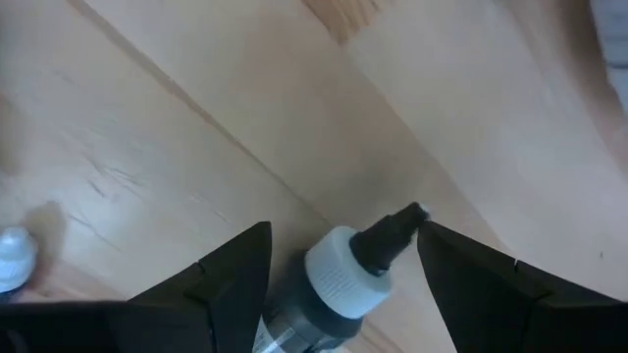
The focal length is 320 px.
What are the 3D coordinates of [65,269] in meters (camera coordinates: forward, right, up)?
(0.136, -0.107, -0.039)

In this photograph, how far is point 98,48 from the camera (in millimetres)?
94

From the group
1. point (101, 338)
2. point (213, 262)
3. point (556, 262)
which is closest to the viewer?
point (101, 338)

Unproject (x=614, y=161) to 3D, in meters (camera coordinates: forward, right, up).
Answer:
(0.105, 0.099, 0.006)

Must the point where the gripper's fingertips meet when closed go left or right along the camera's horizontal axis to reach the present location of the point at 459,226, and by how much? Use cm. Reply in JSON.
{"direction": "right", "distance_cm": 4.3}

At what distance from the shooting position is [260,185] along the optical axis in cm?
11.4

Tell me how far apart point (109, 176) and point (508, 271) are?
126 millimetres

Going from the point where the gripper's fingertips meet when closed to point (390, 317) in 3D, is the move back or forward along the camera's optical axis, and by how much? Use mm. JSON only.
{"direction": "forward", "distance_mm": 33}

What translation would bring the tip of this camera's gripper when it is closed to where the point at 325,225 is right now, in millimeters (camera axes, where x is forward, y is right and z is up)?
(11, -7, 1)

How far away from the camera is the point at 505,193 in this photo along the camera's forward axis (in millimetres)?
112

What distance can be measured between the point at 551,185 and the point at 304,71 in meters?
0.093

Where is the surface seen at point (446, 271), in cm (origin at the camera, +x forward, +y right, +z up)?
(8.7, 3.6, -2.5)

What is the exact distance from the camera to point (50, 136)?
107mm

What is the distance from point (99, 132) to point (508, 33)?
130 millimetres

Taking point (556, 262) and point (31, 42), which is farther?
point (556, 262)

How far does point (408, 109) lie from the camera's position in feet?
0.325

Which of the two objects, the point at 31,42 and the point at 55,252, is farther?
the point at 55,252

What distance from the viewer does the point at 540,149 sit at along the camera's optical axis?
104 millimetres

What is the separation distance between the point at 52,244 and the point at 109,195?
39mm

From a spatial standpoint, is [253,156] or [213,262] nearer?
[213,262]

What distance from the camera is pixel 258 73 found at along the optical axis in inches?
3.76

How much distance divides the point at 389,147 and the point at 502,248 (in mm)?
64

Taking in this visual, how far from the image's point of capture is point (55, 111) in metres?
0.103

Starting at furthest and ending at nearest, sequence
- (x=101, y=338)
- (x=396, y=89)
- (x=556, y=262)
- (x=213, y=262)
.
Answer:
(x=556, y=262)
(x=396, y=89)
(x=213, y=262)
(x=101, y=338)

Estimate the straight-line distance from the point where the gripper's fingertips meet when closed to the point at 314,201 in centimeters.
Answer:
1.6

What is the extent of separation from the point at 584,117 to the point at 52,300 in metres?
0.225

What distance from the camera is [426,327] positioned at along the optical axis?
0.475ft
